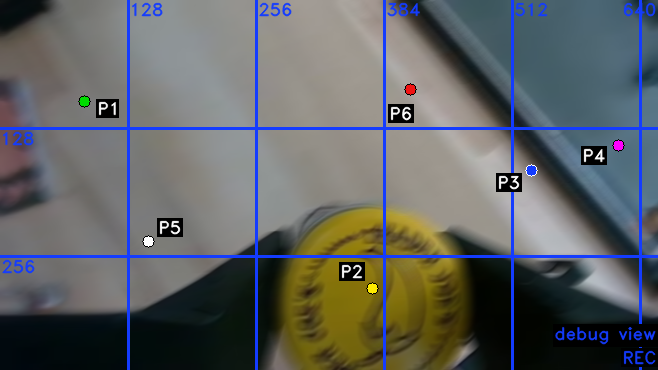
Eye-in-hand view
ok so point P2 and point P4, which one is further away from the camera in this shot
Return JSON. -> {"result": "point P4"}
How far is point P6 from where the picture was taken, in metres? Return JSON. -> {"result_m": 0.269}
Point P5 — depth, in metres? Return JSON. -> {"result_m": 0.373}
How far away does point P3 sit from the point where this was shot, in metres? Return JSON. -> {"result_m": 0.416}
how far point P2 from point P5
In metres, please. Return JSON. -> {"result_m": 0.368}
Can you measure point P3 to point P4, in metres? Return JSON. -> {"result_m": 1.228}
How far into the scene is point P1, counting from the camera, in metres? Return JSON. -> {"result_m": 0.399}
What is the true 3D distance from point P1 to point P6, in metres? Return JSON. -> {"result_m": 0.389}
